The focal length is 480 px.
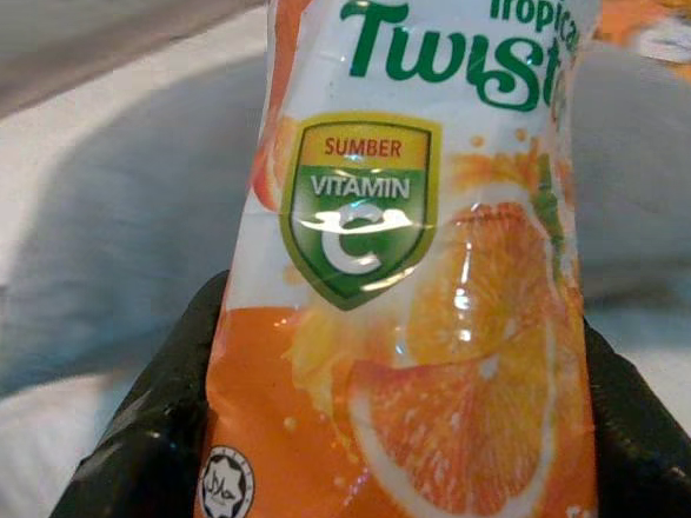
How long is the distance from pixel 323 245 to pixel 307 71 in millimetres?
25

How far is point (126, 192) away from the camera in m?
0.207

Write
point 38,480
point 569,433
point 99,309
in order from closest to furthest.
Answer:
point 569,433 < point 99,309 < point 38,480

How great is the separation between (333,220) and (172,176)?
166mm

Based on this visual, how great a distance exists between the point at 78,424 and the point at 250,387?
0.956 ft

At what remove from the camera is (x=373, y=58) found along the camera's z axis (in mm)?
64

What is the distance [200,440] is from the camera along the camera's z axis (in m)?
0.062

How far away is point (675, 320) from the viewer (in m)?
0.272

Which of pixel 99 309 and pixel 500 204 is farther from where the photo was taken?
pixel 99 309

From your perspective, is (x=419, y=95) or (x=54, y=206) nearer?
(x=419, y=95)

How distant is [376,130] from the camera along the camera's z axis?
63mm

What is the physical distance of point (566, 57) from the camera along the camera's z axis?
0.236 feet

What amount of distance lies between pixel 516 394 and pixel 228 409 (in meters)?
0.036

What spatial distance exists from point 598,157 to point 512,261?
0.579 ft

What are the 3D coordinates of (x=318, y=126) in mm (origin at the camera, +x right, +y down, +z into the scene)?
(-4, -18, 65)

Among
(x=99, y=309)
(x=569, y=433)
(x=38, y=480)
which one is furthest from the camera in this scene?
(x=38, y=480)

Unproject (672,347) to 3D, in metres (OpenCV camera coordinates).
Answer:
(0.175, 0.048, 0.260)

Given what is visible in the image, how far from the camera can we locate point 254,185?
6.8 centimetres

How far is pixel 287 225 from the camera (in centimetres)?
6.4

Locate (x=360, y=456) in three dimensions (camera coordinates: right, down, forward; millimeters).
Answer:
(2, 23, 57)

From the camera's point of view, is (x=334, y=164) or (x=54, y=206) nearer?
(x=334, y=164)

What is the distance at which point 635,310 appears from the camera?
0.280 m

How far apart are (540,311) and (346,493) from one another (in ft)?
0.108
